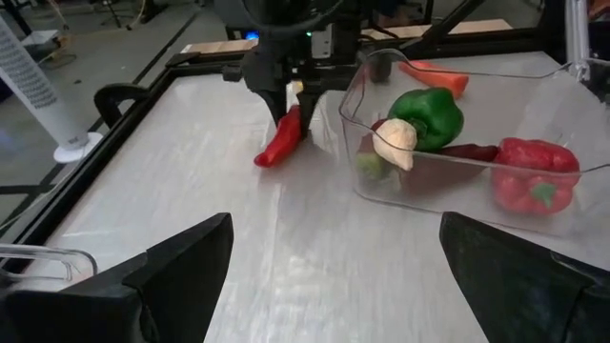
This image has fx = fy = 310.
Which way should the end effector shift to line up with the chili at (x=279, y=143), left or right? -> Left.
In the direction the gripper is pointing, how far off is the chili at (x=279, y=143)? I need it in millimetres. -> About 288 millimetres.
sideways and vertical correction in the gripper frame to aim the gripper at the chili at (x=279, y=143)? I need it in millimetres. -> 47 millimetres to the left, then 42 millimetres down.
